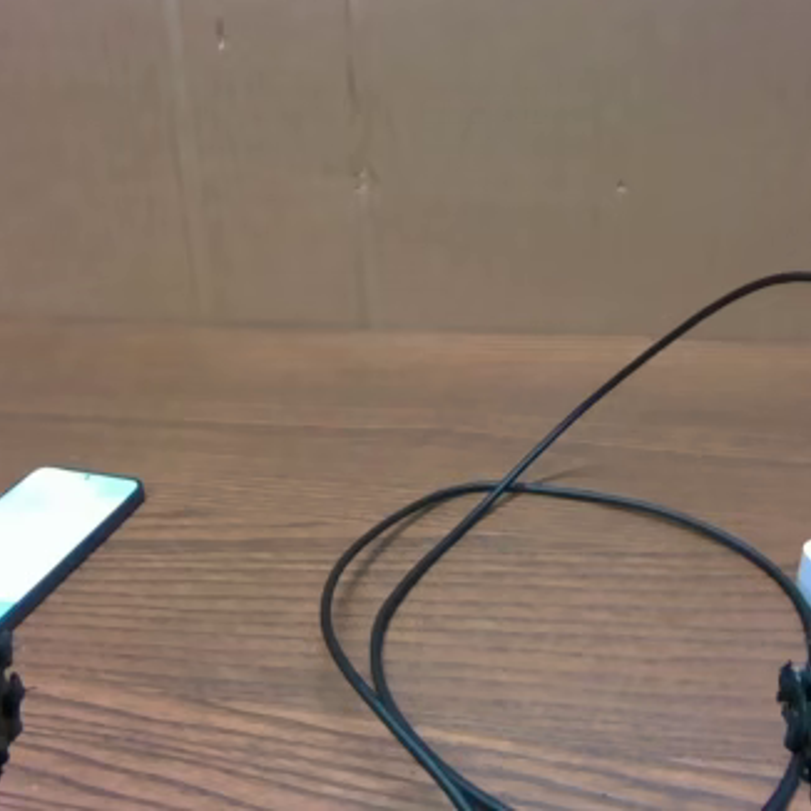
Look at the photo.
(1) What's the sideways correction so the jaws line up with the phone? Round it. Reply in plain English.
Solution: From here, 0.21 meters left.
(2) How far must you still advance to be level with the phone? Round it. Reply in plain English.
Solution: 0.24 meters or so.
